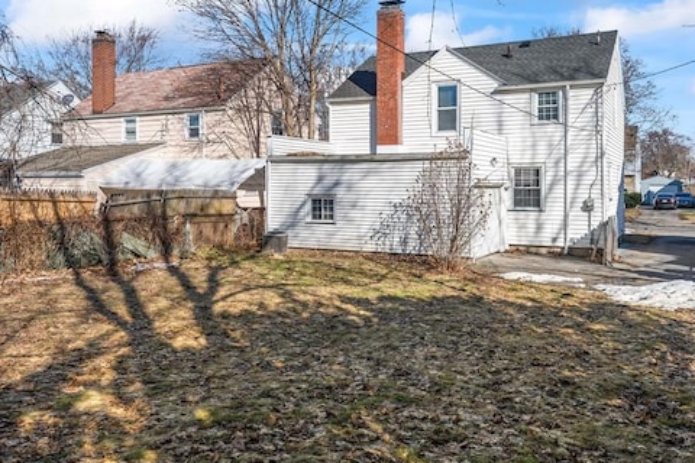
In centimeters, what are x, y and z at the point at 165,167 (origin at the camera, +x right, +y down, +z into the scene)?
(-752, -271, 2593)

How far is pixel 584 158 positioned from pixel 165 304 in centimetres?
1371

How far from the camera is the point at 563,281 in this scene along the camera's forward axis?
13717 mm

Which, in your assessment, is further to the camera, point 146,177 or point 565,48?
point 146,177

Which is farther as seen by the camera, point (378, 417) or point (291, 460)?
point (378, 417)

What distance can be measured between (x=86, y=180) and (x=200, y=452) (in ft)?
75.8

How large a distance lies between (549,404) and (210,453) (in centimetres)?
309

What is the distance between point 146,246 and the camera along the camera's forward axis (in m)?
16.2

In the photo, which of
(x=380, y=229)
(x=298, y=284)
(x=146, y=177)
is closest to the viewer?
(x=298, y=284)

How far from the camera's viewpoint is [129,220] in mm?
15923

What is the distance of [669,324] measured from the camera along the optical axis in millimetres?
9243

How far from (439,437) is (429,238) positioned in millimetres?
11447

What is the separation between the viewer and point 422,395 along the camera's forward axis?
5.98 metres

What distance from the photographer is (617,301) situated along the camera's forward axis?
444 inches

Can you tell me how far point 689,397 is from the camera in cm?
587

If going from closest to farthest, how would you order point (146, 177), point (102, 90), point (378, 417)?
point (378, 417)
point (146, 177)
point (102, 90)

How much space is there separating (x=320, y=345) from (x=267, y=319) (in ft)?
6.09

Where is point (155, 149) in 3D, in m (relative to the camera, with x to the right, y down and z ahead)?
(-8.89, -3.84, 29.01)

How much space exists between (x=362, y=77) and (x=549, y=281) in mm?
12606

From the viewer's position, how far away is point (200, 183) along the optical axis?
23.2 meters

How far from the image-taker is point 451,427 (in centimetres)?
516

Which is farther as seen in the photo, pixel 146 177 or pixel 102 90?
pixel 102 90

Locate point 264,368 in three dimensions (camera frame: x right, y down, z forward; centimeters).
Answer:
(-92, 153, 702)
